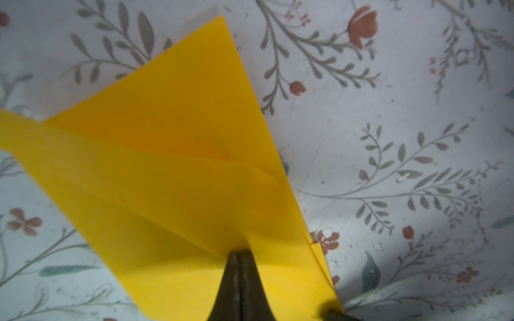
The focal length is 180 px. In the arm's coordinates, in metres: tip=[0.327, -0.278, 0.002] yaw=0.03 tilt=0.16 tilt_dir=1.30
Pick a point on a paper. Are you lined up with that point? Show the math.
Paper: pixel (181, 166)
Spot straight below the gripper: (240, 259)
Offset right in the picture ≈ -0.024 m
Offset up in the picture ≈ 0.051 m
Picture right, in the arm's axes = (cos(yaw), sin(yaw)) = (cos(0.03), sin(0.03)) = (1.000, 0.030)
Picture up, in the arm's axes = (-sin(yaw), cos(yaw)) = (-0.030, 1.000)
Move = offset right · picture right + offset up · picture up = -0.024 · (1.000, 0.030) + 0.051 · (-0.030, 1.000) = (-0.026, 0.050) m
Target = tip + move = (0.327, -0.278) + (-0.026, 0.050) = (0.301, -0.228) m
Distance to move = √((-0.026)² + 0.050²) = 0.056 m
Lined up (within 0.02 m)? 0.056 ≥ 0.02, so no
